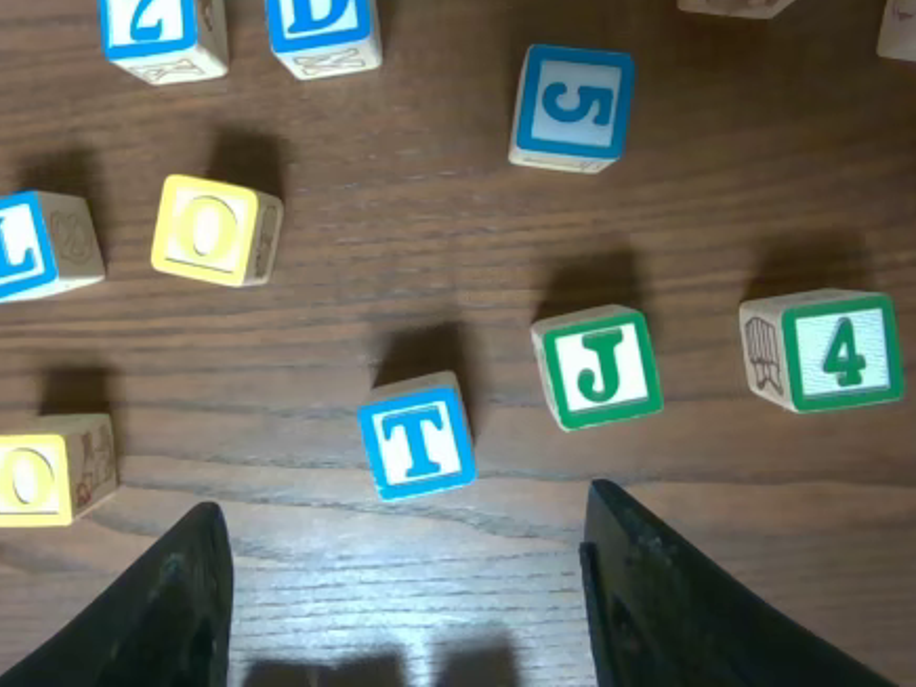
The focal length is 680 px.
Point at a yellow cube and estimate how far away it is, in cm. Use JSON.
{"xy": [219, 221], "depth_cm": 20.6}
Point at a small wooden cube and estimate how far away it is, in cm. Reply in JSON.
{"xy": [47, 463], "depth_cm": 21.6}
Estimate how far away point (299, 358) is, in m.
0.236
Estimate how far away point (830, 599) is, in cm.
22.2
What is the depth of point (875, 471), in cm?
21.8
